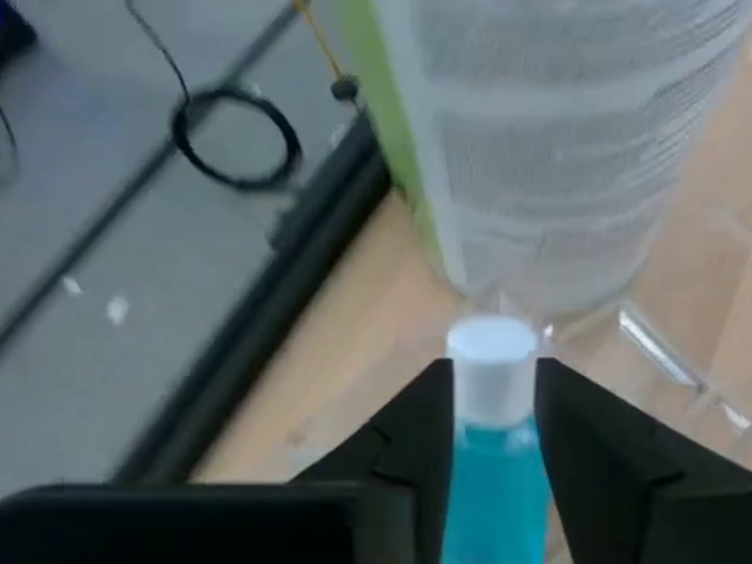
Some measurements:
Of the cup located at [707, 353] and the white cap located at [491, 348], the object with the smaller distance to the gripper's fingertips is the white cap.
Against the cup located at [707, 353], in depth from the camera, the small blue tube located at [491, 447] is closer.
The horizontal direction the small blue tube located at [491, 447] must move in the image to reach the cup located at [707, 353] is right.
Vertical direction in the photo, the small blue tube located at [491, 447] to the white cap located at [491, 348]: up.
